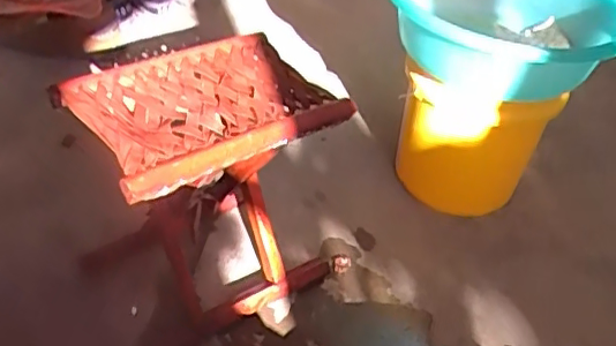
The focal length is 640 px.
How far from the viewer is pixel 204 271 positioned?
40.57 inches

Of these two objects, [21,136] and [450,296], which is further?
[21,136]

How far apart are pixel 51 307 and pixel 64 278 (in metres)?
0.047

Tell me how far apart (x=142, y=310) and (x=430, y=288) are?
1.480ft

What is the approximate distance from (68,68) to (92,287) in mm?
656

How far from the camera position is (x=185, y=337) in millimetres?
938

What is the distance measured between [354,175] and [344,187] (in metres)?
0.049

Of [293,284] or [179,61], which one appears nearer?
[179,61]

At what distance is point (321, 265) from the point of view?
3.310ft

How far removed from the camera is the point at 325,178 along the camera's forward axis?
1.255 meters

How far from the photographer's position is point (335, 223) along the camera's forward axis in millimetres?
1123

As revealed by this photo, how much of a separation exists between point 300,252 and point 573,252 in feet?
1.608

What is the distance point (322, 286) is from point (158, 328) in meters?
0.255

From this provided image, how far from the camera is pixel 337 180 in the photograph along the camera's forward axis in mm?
1301

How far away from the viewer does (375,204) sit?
133.7cm

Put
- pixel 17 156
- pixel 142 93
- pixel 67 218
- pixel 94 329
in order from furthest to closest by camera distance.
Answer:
pixel 17 156
pixel 67 218
pixel 94 329
pixel 142 93

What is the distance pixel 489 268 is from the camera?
1103mm

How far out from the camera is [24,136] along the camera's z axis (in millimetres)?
1291

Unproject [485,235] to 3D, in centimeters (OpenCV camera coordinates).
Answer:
(31.8, 11.3, 115.6)

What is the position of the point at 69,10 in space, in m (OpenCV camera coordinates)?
(-0.526, -0.358, 1.423)

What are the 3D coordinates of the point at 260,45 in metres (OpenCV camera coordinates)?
(-0.070, -0.186, 0.941)

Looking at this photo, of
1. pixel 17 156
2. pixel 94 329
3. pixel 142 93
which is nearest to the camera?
pixel 142 93
